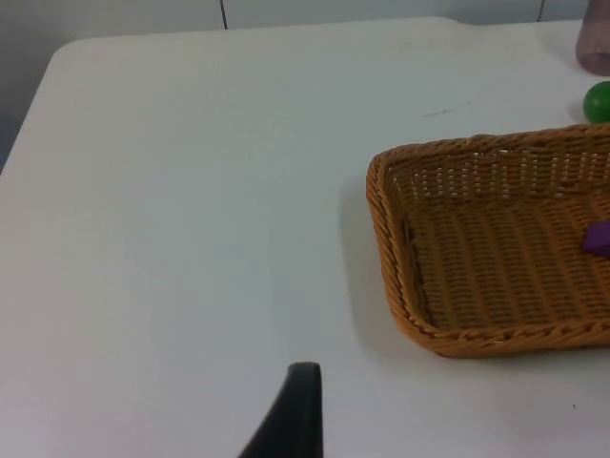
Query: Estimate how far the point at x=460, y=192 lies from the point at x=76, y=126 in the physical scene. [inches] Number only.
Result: 16.6
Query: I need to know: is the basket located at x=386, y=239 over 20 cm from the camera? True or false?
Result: true
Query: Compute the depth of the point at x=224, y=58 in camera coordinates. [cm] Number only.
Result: 72.9
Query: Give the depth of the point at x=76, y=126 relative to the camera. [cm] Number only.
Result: 65.4
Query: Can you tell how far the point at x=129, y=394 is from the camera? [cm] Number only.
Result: 43.7
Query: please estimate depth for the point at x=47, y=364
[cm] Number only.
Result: 45.8
